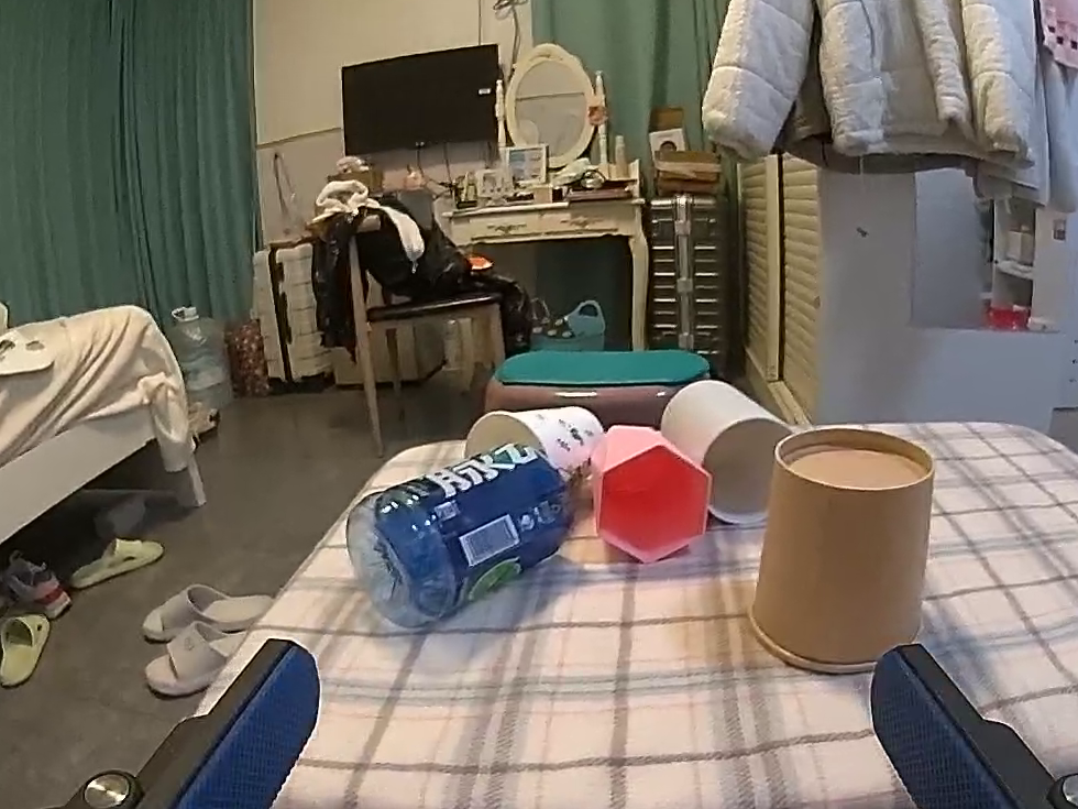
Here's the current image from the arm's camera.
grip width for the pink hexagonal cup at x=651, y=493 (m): 0.065
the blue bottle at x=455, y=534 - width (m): 0.066
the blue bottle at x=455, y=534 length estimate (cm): 12.0
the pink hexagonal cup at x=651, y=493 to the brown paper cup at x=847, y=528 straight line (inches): 5.2
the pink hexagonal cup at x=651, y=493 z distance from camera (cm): 37.2
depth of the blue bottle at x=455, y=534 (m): 0.318
